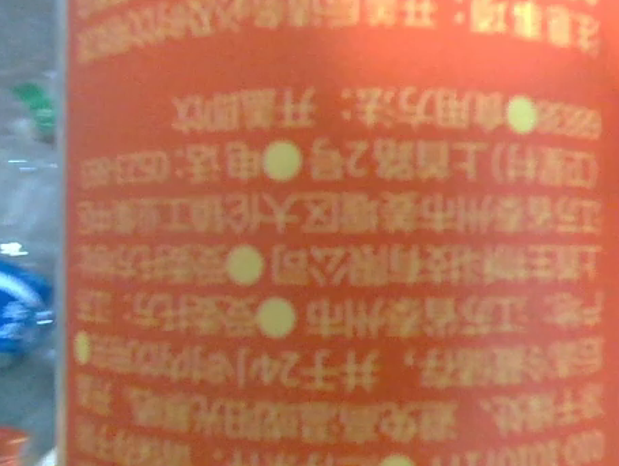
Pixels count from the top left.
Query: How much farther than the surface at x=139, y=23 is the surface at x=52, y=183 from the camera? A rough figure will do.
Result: About 28 cm
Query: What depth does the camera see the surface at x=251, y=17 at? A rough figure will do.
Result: About 5 cm
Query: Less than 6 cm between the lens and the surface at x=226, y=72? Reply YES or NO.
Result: YES
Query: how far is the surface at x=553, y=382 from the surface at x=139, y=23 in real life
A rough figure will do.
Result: About 5 cm
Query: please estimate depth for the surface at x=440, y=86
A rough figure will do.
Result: About 5 cm
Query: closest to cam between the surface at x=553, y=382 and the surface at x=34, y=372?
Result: The surface at x=553, y=382
